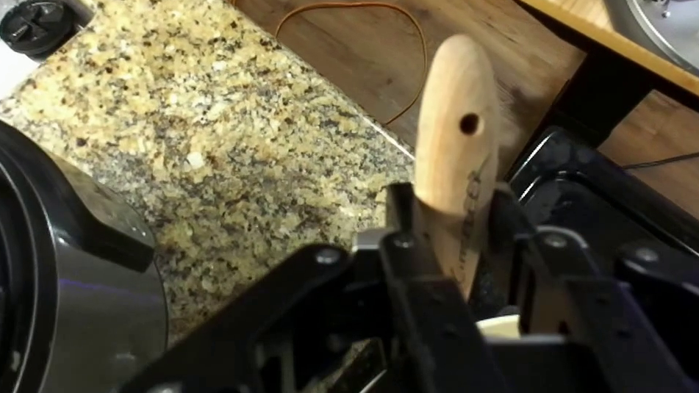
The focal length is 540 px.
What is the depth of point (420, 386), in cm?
8.0
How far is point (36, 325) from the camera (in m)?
0.238
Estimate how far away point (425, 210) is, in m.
0.154
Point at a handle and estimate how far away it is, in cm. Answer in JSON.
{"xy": [459, 96], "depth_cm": 14.2}
